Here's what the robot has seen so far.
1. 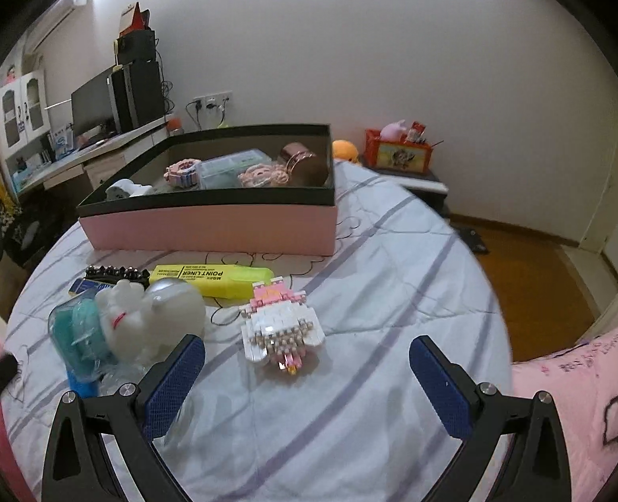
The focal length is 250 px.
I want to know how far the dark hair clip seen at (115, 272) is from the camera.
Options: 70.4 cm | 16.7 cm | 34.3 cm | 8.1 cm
16.7 cm
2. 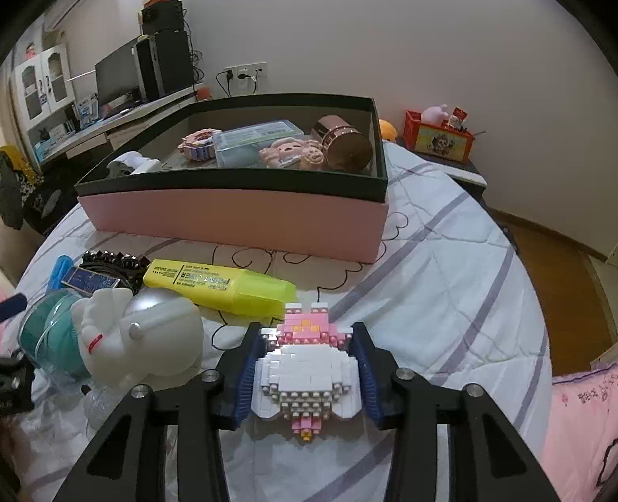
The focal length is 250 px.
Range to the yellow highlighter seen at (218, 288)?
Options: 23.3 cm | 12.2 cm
12.2 cm
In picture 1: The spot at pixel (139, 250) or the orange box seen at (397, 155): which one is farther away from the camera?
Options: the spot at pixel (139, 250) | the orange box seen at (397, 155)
the orange box seen at (397, 155)
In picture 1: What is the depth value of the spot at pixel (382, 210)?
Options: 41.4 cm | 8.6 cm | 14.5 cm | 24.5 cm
24.5 cm
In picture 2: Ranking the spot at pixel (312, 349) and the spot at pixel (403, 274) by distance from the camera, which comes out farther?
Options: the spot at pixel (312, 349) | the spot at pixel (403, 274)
the spot at pixel (403, 274)
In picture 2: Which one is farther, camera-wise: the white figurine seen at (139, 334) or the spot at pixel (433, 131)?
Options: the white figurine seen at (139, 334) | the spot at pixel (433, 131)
the spot at pixel (433, 131)
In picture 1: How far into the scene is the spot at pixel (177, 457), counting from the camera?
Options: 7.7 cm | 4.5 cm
7.7 cm
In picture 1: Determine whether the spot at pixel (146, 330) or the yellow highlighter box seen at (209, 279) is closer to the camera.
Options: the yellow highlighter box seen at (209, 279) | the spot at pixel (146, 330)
the spot at pixel (146, 330)
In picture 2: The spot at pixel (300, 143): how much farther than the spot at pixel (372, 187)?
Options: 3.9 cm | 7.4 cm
7.4 cm
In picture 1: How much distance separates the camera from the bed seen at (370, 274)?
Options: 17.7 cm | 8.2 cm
17.7 cm
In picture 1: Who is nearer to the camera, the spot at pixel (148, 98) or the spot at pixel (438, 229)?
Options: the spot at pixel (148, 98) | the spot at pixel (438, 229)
the spot at pixel (438, 229)
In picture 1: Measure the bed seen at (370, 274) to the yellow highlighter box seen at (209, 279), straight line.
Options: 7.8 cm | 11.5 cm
11.5 cm
